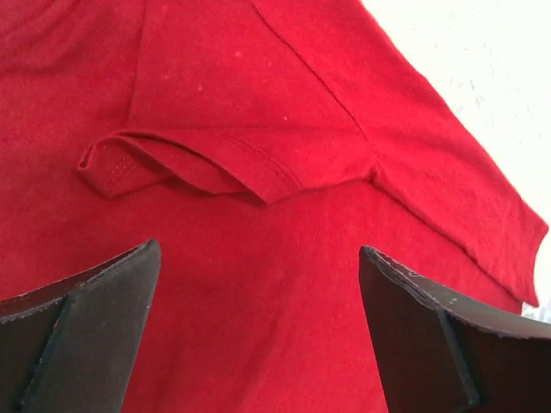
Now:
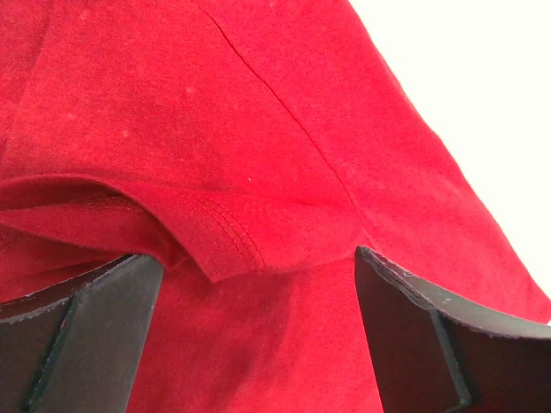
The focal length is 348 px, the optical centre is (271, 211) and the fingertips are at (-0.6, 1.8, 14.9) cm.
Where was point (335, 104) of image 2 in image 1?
[341, 58]
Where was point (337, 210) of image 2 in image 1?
[352, 140]
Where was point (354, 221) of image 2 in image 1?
[366, 147]
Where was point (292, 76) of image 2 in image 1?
[308, 39]
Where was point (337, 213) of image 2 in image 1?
[353, 141]
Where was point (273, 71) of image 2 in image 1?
[293, 36]
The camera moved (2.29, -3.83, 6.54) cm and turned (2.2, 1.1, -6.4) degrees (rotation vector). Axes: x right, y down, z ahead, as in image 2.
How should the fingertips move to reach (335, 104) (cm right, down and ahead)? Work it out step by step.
Same point in image 1: (341, 58)
Lens distortion: small
Without the rotation = (341, 58) rotated by (-2.2, -1.1, 6.4) degrees = (349, 82)
Parallax in y = 82 - 104 = -22 px
Pixels from centre = 82 - 211 = -129 px
Depth = (focal length × move down - pixels from centre × move ahead) / parallax = (348 × (-3.83) - (-129) × 6.54) / (-22) = (-1332.84 - (-843.66)) / (-22) = -489.18 / (-22) = 22.2 cm
Right of the camera = (x - centre x) × depth / focal length = (335 - 271) × 22.2 / 348 = 4.1 cm
Down from the camera = (y - centre y) × depth / focal length = (104 - 211) × 22.2 / 348 = -6.8 cm
From the fingertips = (right, down, depth) - fingertips = (4.1, -6.8, 22.2) - (-0.6, 1.8, 14.9) = (4.7, -8.6, 7.3) cm
Would closing now pinch that exact spot? no
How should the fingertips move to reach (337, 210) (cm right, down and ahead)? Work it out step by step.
Same point in image 1: (352, 140)
Lens distortion: small
Without the rotation = (352, 140) rotated by (-2.2, -1.1, 6.4) degrees = (351, 163)
Parallax in y = 163 - 210 = -47 px
Pixels from centre = 163 - 211 = -48 px
Depth = (focal length × move down - pixels from centre × move ahead) / parallax = (348 × (-3.83) - (-48) × 6.54) / (-47) = (-1332.84 - (-313.92)) / (-47) = -1018.92 / (-47) = 21.7 cm
Right of the camera = (x - centre x) × depth / focal length = (337 - 271) × 21.7 / 348 = 4.1 cm
Down from the camera = (y - centre y) × depth / focal length = (210 - 211) × 21.7 / 348 = -0.1 cm
From the fingertips = (right, down, depth) - fingertips = (4.1, -0.1, 21.7) - (-0.6, 1.8, 14.9) = (4.7, -1.9, 6.8) cm
Would closing now pinch that exact spot? no
